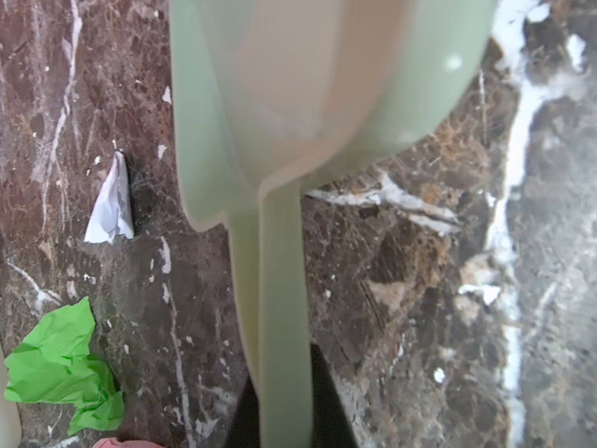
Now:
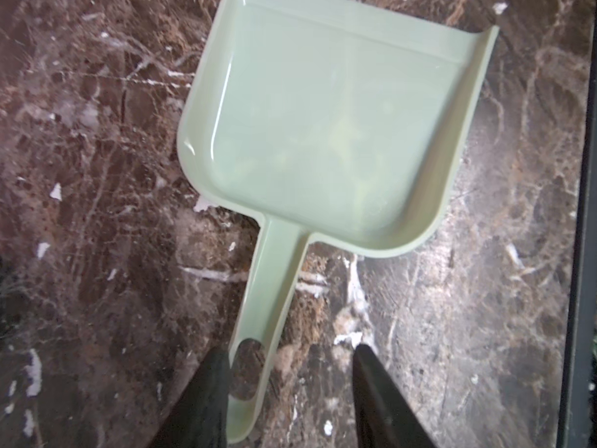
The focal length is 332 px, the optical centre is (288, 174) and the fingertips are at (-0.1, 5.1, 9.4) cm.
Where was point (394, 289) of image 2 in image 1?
[564, 243]
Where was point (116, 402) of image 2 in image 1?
[228, 294]
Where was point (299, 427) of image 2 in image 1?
[405, 364]
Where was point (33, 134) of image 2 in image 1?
[142, 35]
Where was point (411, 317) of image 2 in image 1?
[585, 284]
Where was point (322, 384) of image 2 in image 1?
[437, 331]
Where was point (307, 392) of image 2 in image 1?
[417, 334]
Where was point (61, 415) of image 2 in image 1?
[187, 293]
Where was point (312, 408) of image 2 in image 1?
[422, 351]
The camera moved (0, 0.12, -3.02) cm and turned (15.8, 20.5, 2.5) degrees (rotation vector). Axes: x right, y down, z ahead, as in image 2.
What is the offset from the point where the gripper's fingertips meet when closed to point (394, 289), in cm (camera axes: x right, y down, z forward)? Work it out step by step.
Same point in image 1: (564, 243)
Lens distortion: small
Corrected for the turn = (564, 243) rotated by (-15.8, -20.5, -2.5) degrees = (421, 314)
Parallax in x = 421 - 394 = 27 px
Pixels from centre = 421 - 288 = 133 px
Depth = (focal length * move right - pixels from centre * move ahead) / parallax = (332 * 0 - 133 * (-3.02)) / 27 = (0 - (-401.66)) / 27 = 401.66 / 27 = 14.9 cm
Right of the camera ≈ 4.8 cm
Down from the camera ≈ 4.8 cm
Offset = (right, down, depth) - fingertips = (4.8, 4.8, 14.9) - (-0.1, 5.1, 9.4) = (4.9, -0.3, 5.5) cm
If I closed now, would that point be between the fingertips? no
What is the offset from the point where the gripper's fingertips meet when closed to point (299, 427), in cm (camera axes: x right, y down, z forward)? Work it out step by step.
Same point in image 1: (405, 364)
Lens distortion: small
Corrected for the turn = (405, 364) rotated by (-15.8, -20.5, -2.5) degrees = (304, 487)
Parallax in y = 487 - 427 = 60 px
Pixels from centre = 487 - 174 = 313 px
Depth = (focal length * move down - pixels from centre * move ahead) / parallax = (332 * 0.12 - 313 * (-3.02)) / 60 = (39.84 - (-945.26)) / 60 = 985.1 / 60 = 16.4 cm
Right of the camera ≈ 0.6 cm
Down from the camera ≈ 11.7 cm
Offset = (right, down, depth) - fingertips = (0.6, 11.7, 16.4) - (-0.1, 5.1, 9.4) = (0.7, 6.6, 7.0) cm
If I closed now, would that point be between the fingertips? no
